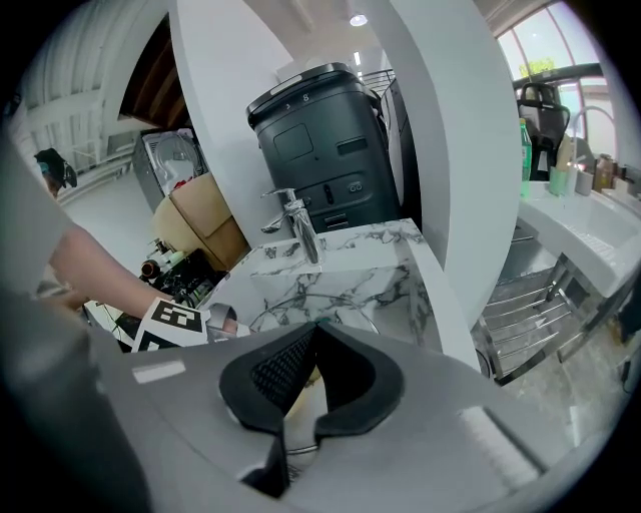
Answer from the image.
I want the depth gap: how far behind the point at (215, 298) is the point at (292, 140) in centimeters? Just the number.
23.1
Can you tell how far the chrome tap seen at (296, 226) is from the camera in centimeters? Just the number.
30.9
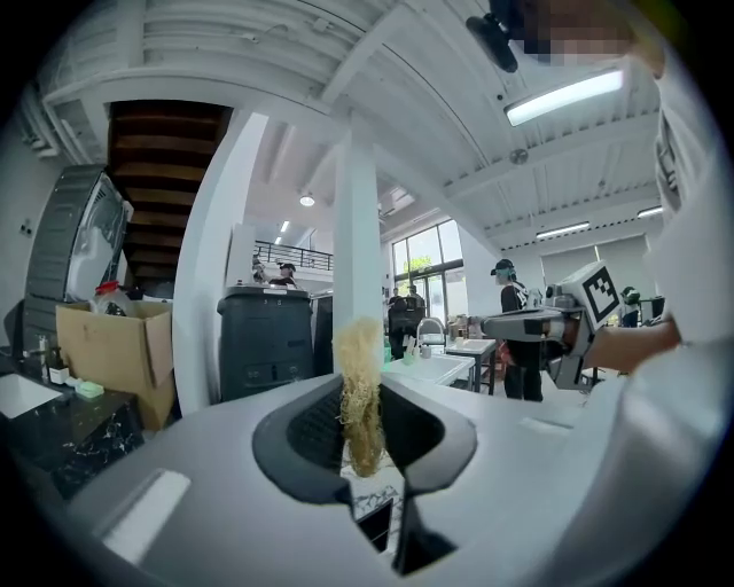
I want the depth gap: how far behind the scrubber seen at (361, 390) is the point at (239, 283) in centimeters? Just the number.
82.9
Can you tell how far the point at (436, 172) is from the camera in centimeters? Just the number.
190.9
